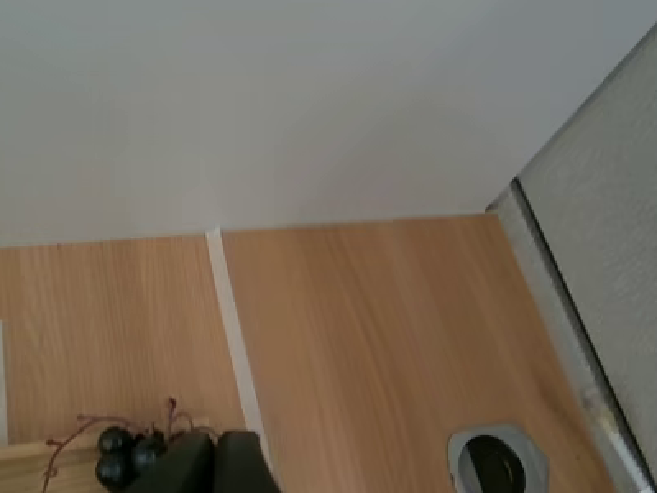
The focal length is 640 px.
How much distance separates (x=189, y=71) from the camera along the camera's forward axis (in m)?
0.350

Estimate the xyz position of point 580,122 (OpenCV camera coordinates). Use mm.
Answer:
(191, -93, 499)

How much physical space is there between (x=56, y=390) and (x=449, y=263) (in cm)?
33.1

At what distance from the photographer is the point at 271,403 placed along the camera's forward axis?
1.469ft

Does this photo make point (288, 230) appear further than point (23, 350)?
Yes

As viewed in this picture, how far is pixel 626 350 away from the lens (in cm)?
47.8

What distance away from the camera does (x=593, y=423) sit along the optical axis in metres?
0.509

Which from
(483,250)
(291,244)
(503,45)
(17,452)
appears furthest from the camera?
(483,250)

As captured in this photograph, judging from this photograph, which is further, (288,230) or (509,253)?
(509,253)

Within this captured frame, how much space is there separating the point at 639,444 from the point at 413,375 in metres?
0.172

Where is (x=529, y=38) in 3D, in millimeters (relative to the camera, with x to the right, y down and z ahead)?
(123, -127, 404)

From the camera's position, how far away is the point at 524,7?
0.378m

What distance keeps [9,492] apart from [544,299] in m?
0.434

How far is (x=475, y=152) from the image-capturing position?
0.506 metres

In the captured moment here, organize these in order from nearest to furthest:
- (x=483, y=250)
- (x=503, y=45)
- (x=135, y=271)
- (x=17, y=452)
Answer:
(x=17, y=452) → (x=503, y=45) → (x=135, y=271) → (x=483, y=250)

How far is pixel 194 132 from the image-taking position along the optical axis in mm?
396

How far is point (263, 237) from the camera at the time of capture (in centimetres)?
51.7

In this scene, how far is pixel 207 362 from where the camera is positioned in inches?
17.70

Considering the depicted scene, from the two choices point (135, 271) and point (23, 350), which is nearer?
point (23, 350)

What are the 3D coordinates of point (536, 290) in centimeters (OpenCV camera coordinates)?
(17.9, 3.8, 56.0)

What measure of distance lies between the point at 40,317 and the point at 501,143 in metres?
0.365

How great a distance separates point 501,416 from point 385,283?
0.455 feet

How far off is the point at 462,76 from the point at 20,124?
26.9 centimetres
